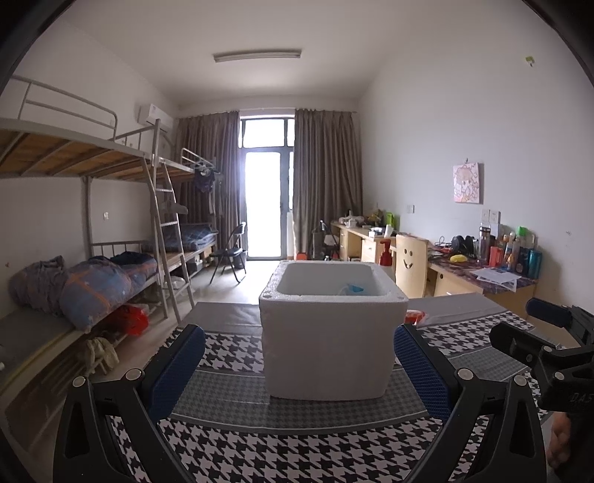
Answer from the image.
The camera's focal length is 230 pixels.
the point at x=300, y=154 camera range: 3.58m
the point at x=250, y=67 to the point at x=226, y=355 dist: 3.62m
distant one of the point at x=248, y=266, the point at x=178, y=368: The point at x=248, y=266
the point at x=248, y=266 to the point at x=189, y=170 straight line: 1.80m
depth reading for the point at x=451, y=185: 1.48m
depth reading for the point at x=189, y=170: 2.40m
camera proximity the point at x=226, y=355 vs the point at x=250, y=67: The point at x=226, y=355
